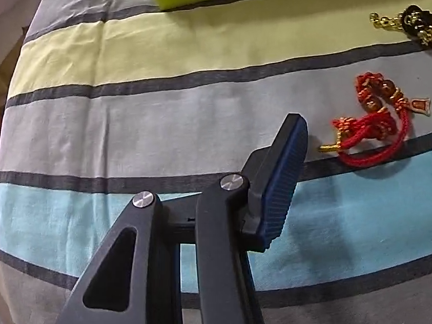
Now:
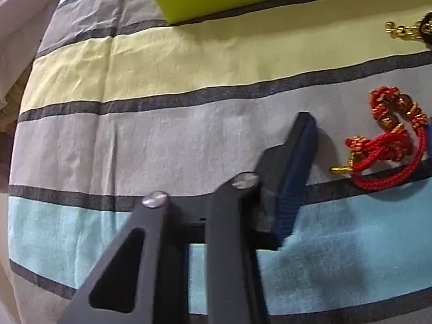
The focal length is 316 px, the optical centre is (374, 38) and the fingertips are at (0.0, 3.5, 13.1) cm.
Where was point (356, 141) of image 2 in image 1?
[343, 121]
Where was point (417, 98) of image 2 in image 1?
[399, 84]
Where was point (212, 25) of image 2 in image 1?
[204, 11]
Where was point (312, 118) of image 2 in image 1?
[301, 118]
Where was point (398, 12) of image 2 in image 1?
[382, 4]
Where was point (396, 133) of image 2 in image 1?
[380, 114]
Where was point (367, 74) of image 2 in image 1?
[352, 60]
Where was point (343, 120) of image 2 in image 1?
[330, 102]
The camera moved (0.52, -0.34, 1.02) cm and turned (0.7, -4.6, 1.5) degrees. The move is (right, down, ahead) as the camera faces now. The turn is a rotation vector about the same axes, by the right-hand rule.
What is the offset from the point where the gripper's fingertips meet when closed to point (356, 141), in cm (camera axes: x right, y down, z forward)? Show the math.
In image 1: (343, 121)
Lens distortion: small
Corrected for the turn = (343, 121) rotated by (-0.7, 4.6, -1.5) degrees = (371, 125)
Shift in y = 125 - 141 = -16 px
Pixels from centre = 125 - 38 = 87 px
Depth = (focal length * move down - pixels from centre * move ahead) / shift = (316 * (-0.34) - 87 * 1.02) / (-16) = (-107.44 - 88.74) / (-16) = -196.18 / (-16) = 12.3 cm
Right of the camera = (x - centre x) * depth / focal length = (356 - 374) * 12.3 / 316 = -0.7 cm
Down from the camera = (y - centre y) * depth / focal length = (141 - 38) * 12.3 / 316 = 4.0 cm
Offset = (right, down, depth) - fingertips = (-0.7, 4.0, 12.3) - (0.0, 3.5, 13.1) = (-0.7, 0.5, -0.8) cm
Is that point where the fingertips would close? yes
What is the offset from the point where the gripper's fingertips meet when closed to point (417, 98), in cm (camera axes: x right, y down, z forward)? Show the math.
In image 1: (399, 84)
Lens distortion: small
Corrected for the turn = (399, 84) rotated by (-0.7, 4.6, -1.5) degrees = (426, 87)
Shift in y = 87 - 98 = -11 px
Pixels from centre = 87 - 38 = 49 px
Depth = (focal length * move down - pixels from centre * move ahead) / shift = (316 * (-0.34) - 49 * 1.02) / (-11) = (-107.44 - 49.98) / (-11) = -157.42 / (-11) = 14.3 cm
Right of the camera = (x - centre x) * depth / focal length = (417 - 374) * 14.3 / 316 = 1.9 cm
Down from the camera = (y - centre y) * depth / focal length = (98 - 38) * 14.3 / 316 = 2.7 cm
Offset = (right, down, depth) - fingertips = (1.9, 2.7, 14.3) - (0.0, 3.5, 13.1) = (1.9, -0.8, 1.2) cm
Is that point where the fingertips would close? maybe
